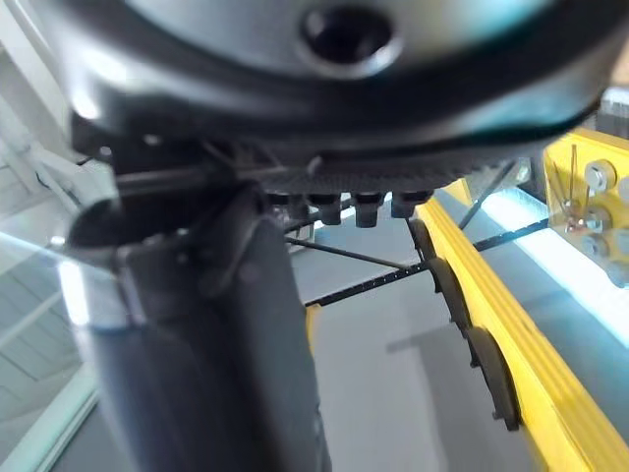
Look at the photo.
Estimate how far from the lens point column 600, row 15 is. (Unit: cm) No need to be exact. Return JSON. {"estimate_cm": 4}
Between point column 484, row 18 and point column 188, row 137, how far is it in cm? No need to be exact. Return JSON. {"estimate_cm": 5}
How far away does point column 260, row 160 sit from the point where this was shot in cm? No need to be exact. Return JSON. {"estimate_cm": 6}
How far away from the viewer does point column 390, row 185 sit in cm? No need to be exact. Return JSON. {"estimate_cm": 7}
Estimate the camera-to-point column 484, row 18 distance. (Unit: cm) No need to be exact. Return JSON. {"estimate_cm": 4}
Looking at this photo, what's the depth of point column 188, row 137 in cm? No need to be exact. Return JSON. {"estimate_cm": 5}
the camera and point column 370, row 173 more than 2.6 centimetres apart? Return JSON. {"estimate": true}
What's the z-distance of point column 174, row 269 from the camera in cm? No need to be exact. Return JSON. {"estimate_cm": 5}
